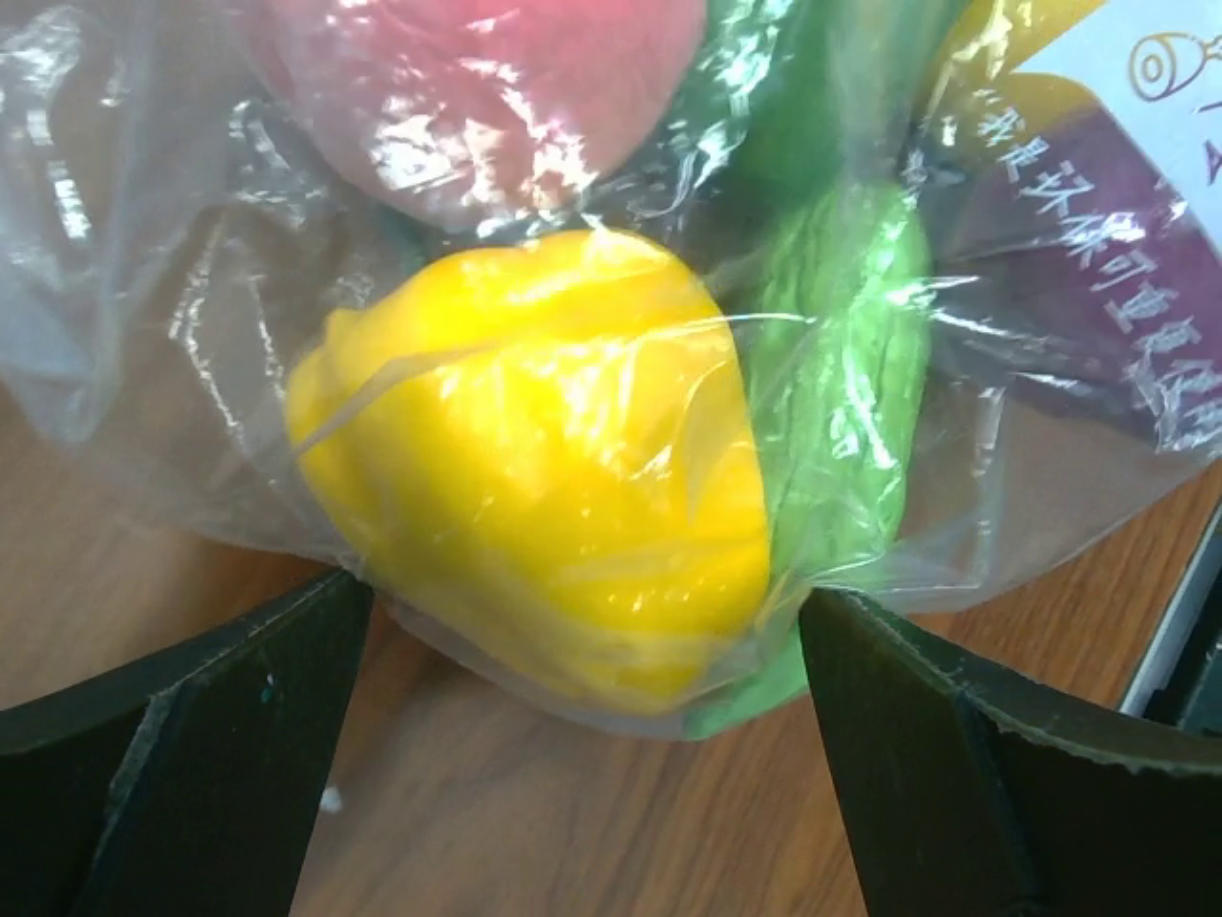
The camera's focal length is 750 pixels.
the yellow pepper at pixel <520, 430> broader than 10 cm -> no
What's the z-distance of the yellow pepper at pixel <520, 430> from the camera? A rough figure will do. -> about 12 cm
